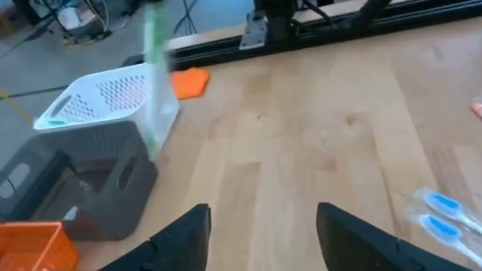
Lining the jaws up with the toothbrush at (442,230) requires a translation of one hundred sixty-one millimetres to the right and seventy-seven millimetres down.
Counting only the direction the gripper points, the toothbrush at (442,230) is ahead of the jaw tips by one hundred five millimetres.
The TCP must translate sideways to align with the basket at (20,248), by two hundred eighty-seven millimetres to the left.
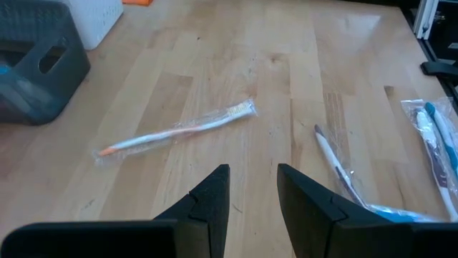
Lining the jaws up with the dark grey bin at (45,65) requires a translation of two hundred twenty-three millimetres to the left and thirty-six millimetres up.
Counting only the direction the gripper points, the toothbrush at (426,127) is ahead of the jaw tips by one hundred eighty-one millimetres.
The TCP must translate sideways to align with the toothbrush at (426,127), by two hundred thirty-nine millimetres to the right.
